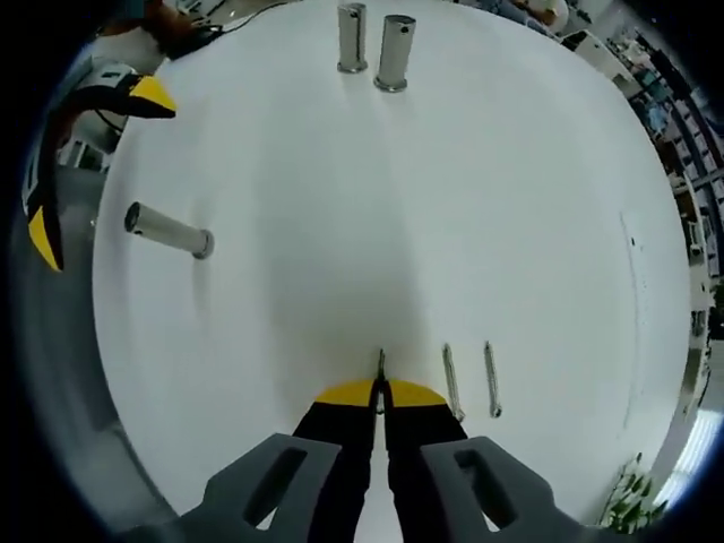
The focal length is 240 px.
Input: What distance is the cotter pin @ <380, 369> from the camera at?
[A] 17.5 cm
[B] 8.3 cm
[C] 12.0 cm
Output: [C] 12.0 cm
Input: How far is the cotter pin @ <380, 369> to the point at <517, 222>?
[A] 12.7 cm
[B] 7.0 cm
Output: [A] 12.7 cm
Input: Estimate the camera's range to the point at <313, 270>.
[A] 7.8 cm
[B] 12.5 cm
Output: [B] 12.5 cm
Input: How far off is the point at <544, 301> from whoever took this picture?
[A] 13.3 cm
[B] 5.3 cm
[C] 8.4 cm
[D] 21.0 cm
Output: [A] 13.3 cm
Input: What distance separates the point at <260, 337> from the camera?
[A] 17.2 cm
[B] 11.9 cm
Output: [B] 11.9 cm
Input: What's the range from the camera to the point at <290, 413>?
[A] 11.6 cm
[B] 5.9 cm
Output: [A] 11.6 cm
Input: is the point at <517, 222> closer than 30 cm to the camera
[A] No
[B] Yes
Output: [B] Yes
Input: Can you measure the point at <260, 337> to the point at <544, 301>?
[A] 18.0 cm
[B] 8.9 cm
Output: [A] 18.0 cm
